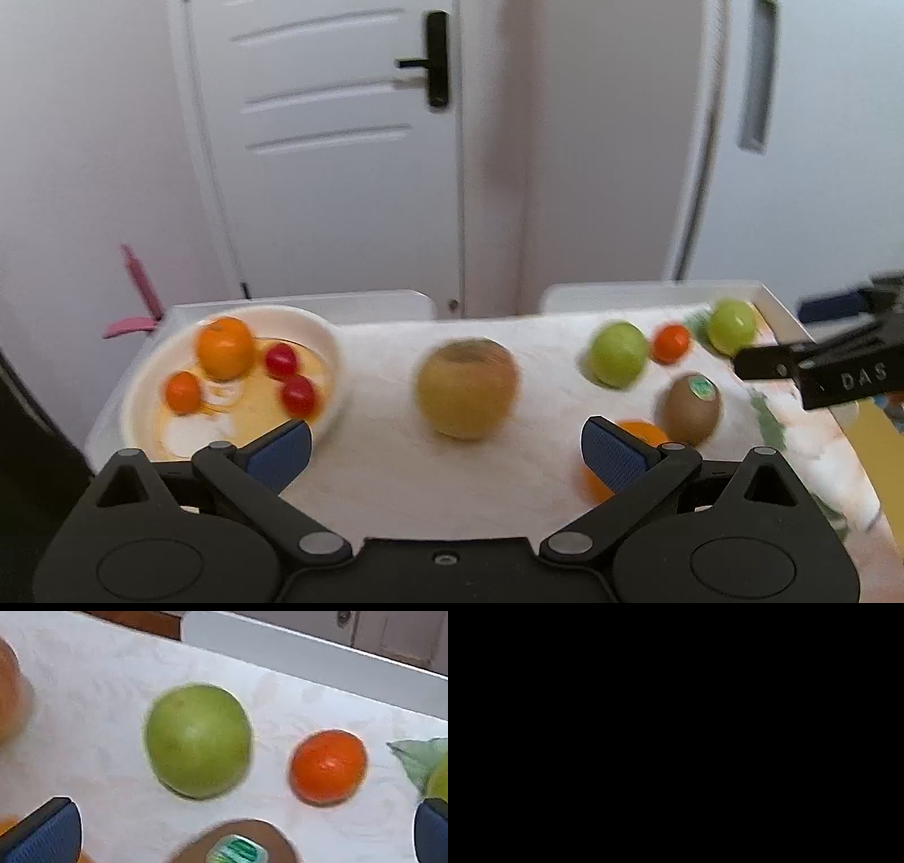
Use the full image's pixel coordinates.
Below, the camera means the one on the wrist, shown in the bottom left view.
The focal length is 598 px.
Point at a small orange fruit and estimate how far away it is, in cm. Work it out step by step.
Location: (328, 766)
Edges: (321, 807), (334, 729)
Apparent span = √((334 - 321)² + (807 - 729)²) = 79 px
Actual span ≈ 3.9 cm
Depth = focal length × actual span / apparent span = 598 × 3.9 / 79 = 29.5 cm
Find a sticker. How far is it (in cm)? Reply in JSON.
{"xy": [238, 857], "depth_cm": 23.0}
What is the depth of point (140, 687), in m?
0.35
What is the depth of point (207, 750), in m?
0.27
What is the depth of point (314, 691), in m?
0.35
